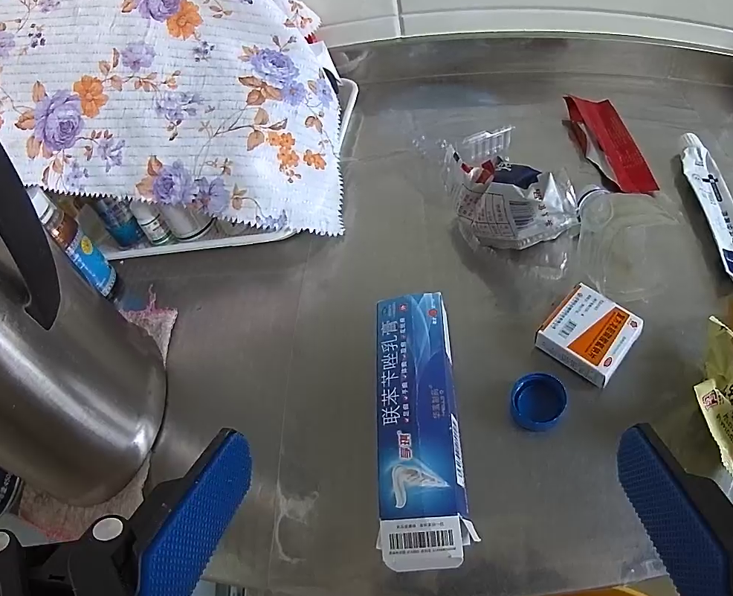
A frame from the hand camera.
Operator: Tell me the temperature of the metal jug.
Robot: I can't tell the jug's temperature from a photo.
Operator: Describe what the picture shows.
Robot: A gripper with blue pads reaches over a metal counter holding a blue carton, a small orange and white box, a blue cap, a tube, crumpled packaging, a metal jug, and a tray of bottles under a flowered cloth.
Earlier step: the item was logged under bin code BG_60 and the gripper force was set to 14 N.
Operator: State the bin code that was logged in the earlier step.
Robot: The logged bin code was BG_60.
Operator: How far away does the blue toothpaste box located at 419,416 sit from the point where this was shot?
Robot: 0.228 metres
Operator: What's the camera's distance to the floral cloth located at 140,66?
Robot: 0.306 metres
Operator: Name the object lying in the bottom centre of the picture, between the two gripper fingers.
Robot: It is a long blue carton with white Chinese lettering and an open end flap.
